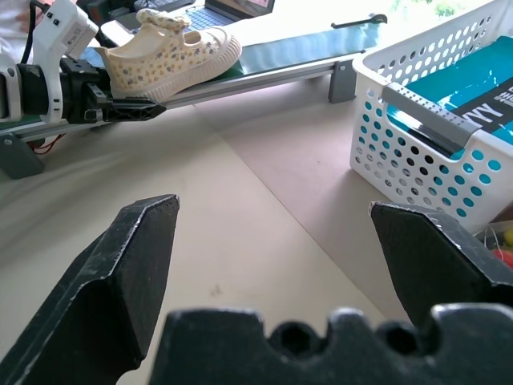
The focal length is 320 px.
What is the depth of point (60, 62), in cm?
30.9
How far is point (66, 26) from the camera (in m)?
0.283
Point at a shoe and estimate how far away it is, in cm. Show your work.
Location: (168, 49)
Edges: (109, 76), (215, 26)
Span in pixels = √((215 - 109)² + (76 - 26)²) = 117 px
Physical span ≈ 14.3 cm
Distance = focal length · physical span / span in pixels = 320 · 14.3 / 117 = 39.1 cm
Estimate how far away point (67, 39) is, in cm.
29.5
